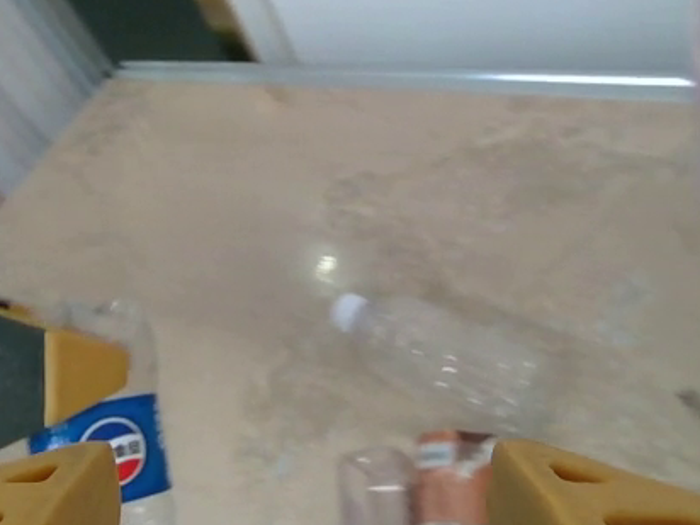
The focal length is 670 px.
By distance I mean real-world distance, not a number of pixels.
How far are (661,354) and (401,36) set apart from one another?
1.592 ft

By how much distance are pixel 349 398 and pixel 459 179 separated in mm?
222

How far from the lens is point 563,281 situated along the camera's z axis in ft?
1.682

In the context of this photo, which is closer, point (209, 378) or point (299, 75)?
point (209, 378)

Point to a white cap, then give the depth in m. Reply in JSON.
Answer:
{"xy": [349, 311], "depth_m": 0.499}

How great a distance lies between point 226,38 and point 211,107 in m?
0.165

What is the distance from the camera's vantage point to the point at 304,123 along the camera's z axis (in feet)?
2.368

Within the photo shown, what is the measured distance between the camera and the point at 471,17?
721mm

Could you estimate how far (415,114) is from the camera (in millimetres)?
672

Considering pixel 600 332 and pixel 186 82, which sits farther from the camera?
pixel 186 82

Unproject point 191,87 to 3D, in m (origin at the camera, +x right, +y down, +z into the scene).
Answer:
(-0.205, -0.226, 0.841)

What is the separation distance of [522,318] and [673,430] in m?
0.121

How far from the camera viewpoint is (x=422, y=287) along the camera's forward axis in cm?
54.8

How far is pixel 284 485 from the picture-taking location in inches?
19.10

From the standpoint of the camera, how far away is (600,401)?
1.483 ft

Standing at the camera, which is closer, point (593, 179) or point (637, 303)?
point (637, 303)

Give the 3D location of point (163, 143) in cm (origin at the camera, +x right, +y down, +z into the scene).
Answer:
(-22.5, -14.4, 78.8)

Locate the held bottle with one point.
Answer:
[124, 456]

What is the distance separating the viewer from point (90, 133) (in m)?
0.856
